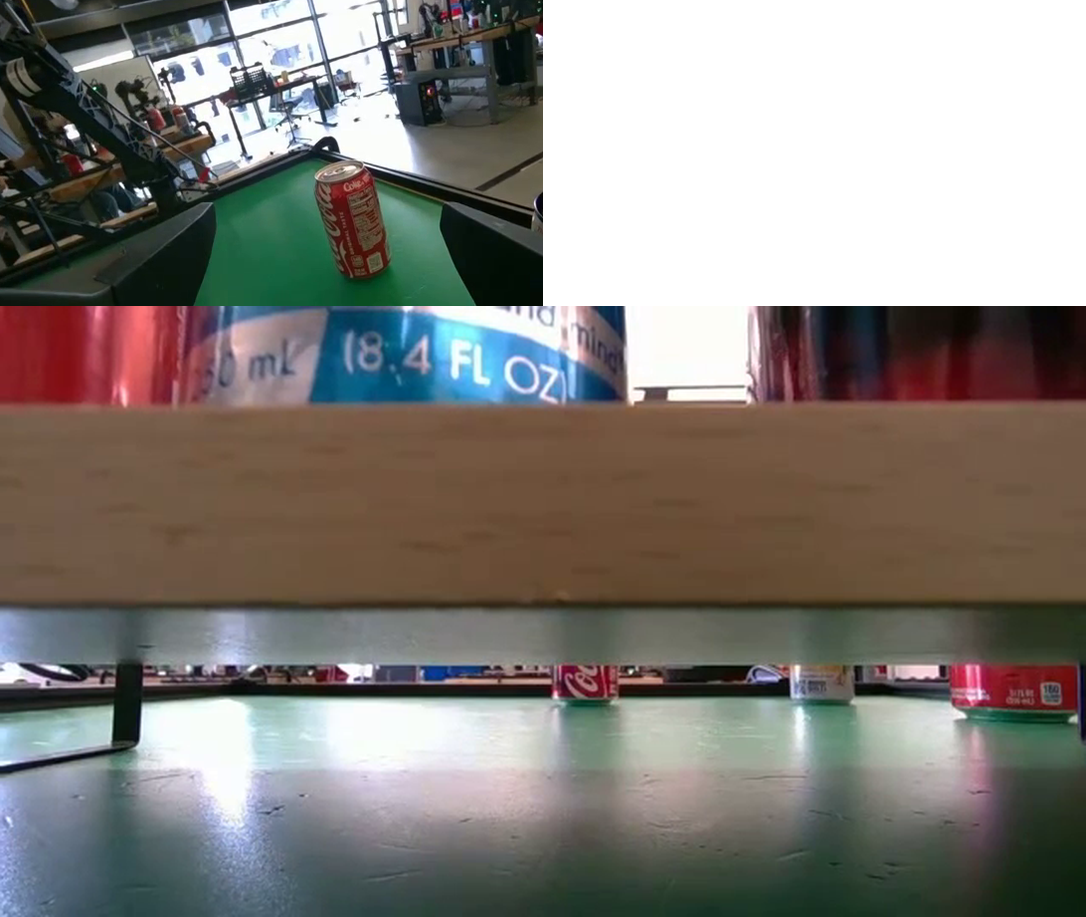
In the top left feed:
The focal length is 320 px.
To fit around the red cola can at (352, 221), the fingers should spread 61 millimetres.
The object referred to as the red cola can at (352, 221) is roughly 126 millimetres long.
